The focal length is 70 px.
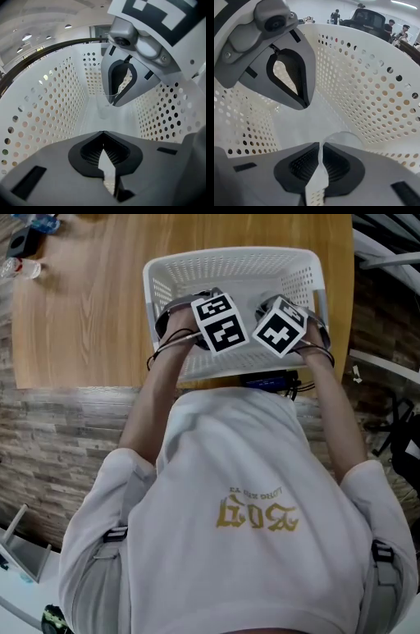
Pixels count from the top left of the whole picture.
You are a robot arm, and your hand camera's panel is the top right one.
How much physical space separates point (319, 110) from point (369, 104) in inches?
6.35

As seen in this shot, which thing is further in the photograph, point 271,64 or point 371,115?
point 371,115

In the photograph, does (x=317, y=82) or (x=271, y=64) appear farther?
(x=317, y=82)

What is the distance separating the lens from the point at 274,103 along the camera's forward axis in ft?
0.831

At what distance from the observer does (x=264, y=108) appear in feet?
0.764

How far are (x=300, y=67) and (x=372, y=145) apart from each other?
9.37 inches

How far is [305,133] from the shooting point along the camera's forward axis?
218 millimetres

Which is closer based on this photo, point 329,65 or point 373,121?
point 373,121

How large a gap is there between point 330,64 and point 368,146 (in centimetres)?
24.6

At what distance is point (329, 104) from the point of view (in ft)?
0.835

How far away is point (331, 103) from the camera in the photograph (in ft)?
0.814

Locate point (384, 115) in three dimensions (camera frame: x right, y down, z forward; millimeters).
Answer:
(118, 20, 96)

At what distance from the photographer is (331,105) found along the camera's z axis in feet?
0.819

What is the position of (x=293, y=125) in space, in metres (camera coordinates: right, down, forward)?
(-0.081, 0.076, 0.230)

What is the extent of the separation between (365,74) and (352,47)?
0.051m

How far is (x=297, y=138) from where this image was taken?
21.2 cm

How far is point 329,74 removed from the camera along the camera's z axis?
191mm
